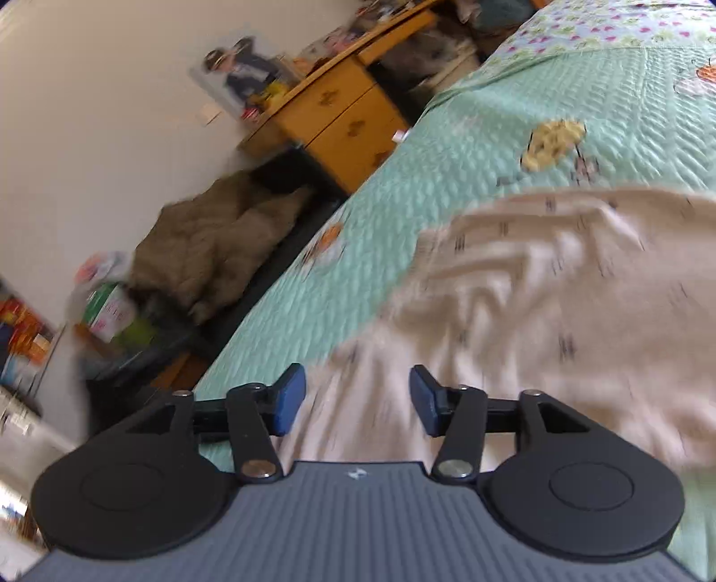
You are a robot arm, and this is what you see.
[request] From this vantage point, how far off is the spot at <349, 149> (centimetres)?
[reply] 117.5cm.
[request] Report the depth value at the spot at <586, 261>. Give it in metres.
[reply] 0.184m.
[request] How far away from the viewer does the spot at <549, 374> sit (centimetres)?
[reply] 16.2cm.
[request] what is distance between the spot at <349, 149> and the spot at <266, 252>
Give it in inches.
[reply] 20.5in.
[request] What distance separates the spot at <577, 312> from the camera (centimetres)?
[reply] 17.1cm.
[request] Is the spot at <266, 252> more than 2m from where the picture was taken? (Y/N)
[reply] N.
